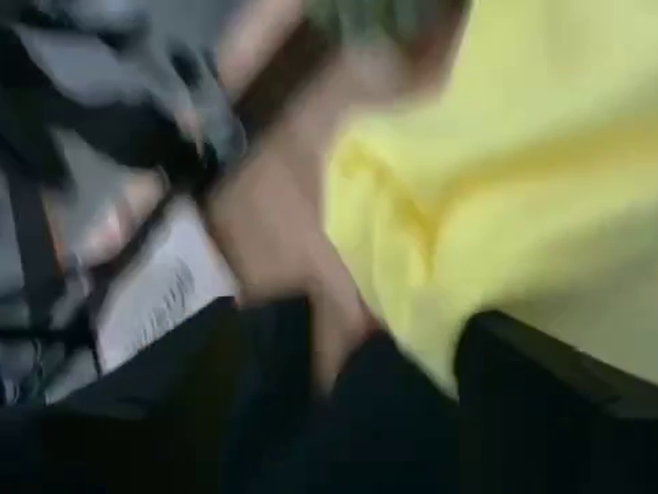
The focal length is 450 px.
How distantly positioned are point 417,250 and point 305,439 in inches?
13.47

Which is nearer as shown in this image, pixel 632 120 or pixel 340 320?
pixel 632 120

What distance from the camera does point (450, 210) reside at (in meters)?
0.115

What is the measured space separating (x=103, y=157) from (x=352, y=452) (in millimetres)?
392

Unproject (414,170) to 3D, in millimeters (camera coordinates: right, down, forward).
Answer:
(22, -20, 118)

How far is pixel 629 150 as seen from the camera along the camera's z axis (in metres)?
0.114

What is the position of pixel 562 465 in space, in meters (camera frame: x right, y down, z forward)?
(0.035, 0.033, 0.068)

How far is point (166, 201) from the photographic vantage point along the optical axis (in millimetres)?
632

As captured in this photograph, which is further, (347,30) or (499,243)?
(347,30)

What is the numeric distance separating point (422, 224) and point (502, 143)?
0.029m

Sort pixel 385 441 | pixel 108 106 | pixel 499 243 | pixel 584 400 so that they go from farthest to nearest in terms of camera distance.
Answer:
pixel 108 106 → pixel 385 441 → pixel 499 243 → pixel 584 400

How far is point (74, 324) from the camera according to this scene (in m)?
0.699

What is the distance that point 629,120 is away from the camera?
0.114 meters

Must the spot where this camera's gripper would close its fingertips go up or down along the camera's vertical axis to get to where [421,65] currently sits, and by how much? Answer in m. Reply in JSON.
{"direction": "up", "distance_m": 0.198}

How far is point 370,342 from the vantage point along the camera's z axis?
0.401 meters

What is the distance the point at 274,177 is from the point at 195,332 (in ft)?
1.533

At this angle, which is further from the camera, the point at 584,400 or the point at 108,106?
the point at 108,106

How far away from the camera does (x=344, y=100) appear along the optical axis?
493 millimetres

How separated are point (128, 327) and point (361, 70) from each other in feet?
1.560

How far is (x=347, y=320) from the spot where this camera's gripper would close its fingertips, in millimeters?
335

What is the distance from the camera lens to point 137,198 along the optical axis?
0.686 m

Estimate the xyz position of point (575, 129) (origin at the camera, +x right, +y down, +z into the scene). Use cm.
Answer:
(6.2, -3.0, 11.5)

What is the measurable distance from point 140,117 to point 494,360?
1.631 ft

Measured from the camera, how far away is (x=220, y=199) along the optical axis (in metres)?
0.589

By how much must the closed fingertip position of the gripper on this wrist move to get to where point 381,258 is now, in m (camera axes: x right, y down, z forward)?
(0.010, -0.016, 0.012)

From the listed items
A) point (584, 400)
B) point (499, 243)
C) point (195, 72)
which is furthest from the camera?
point (195, 72)

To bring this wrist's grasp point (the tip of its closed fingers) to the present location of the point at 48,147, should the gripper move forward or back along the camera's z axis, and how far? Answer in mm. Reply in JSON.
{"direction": "forward", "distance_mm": 91}
